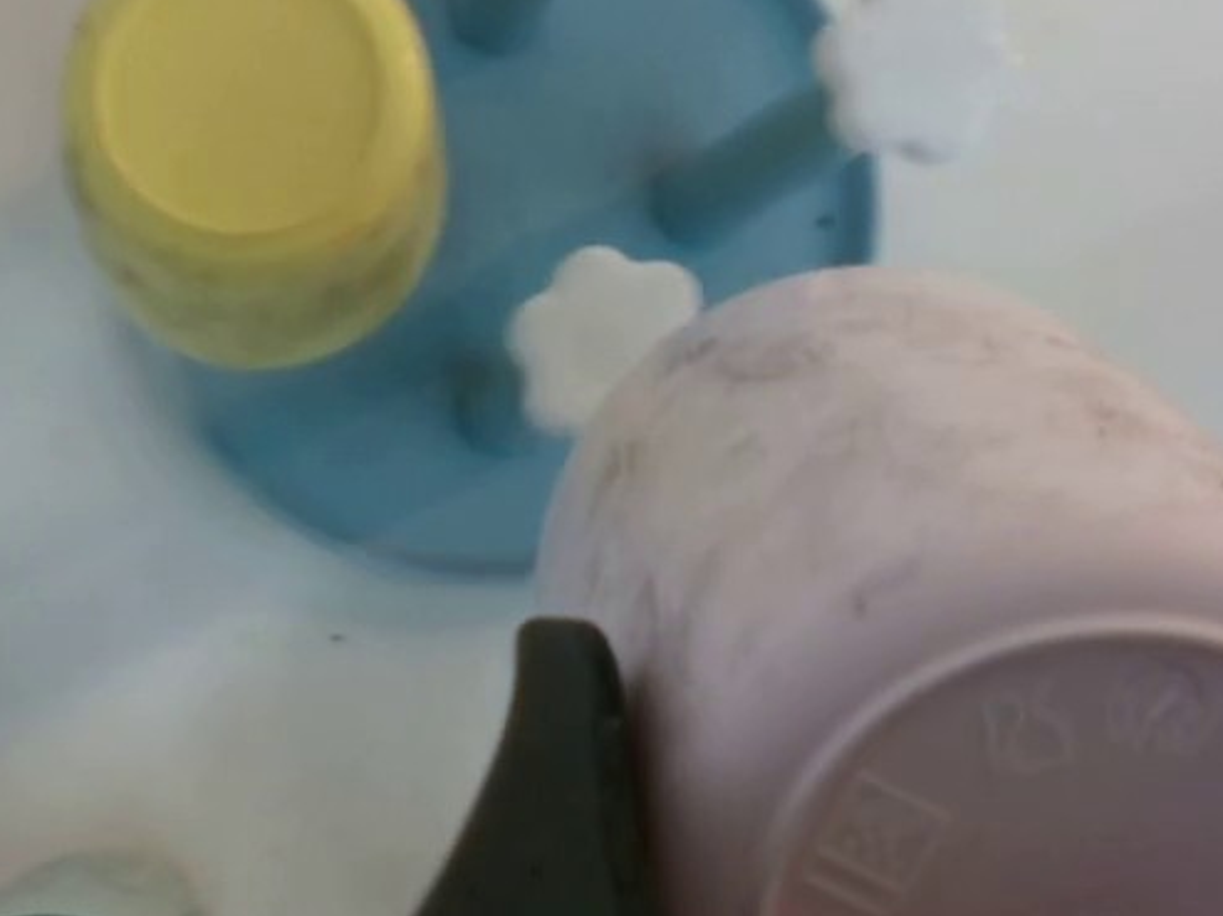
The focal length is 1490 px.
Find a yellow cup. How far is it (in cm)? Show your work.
Pixel: (253, 127)
Edge pixels: (65, 169), (438, 116)
Span in pixels = sqrt((438 - 65)^2 + (169 - 116)^2) = 377 px
Physical span ≈ 5.7 cm
Distance = focal length * physical span / span in pixels = 1490 * 5.7 / 377 = 22.5 cm
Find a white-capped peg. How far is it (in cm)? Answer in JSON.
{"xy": [605, 328], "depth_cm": 23.0}
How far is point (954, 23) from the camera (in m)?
0.233
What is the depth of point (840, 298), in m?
0.143
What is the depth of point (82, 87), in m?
0.222
